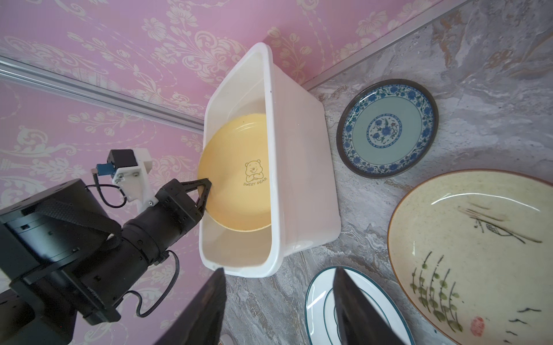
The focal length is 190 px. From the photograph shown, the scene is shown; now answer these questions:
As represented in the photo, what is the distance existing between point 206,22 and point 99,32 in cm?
21.3

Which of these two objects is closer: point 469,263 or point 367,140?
point 469,263

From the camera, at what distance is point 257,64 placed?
34.4 cm

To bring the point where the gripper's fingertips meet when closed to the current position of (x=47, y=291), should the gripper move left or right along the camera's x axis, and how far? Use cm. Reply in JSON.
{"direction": "left", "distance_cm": 21.1}

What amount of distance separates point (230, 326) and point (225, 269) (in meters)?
0.41

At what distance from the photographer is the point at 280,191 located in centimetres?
24.2

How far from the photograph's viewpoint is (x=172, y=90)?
547 millimetres

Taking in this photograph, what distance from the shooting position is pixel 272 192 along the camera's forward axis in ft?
0.78

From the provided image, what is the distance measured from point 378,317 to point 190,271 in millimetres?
731

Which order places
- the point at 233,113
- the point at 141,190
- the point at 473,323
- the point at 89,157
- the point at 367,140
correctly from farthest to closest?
1. the point at 89,157
2. the point at 233,113
3. the point at 367,140
4. the point at 141,190
5. the point at 473,323

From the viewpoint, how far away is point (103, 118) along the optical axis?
0.56 metres

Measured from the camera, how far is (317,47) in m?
0.39

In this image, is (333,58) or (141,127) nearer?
(333,58)

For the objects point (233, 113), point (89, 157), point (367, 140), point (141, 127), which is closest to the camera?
point (367, 140)

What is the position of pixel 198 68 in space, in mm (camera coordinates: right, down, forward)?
(-186, -223, 459)

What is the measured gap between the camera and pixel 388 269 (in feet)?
0.96

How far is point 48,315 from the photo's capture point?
17.0 cm

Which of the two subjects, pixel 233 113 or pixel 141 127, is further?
pixel 141 127

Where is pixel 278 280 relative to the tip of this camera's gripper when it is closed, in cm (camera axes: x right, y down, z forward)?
(0.4, 19.1, 35.7)

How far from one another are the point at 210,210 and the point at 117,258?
0.14 m

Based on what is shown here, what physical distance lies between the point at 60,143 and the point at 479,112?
0.84 meters

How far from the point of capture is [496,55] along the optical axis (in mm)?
236

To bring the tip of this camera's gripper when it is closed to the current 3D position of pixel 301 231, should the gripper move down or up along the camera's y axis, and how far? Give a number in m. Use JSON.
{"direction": "down", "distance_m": 0.030}

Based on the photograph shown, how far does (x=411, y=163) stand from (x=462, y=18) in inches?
7.76

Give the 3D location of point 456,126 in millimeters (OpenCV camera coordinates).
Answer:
(238, -53, 256)

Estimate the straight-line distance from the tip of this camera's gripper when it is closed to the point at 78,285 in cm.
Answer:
22.5

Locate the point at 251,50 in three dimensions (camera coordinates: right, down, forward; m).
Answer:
(-0.043, -0.189, 0.330)
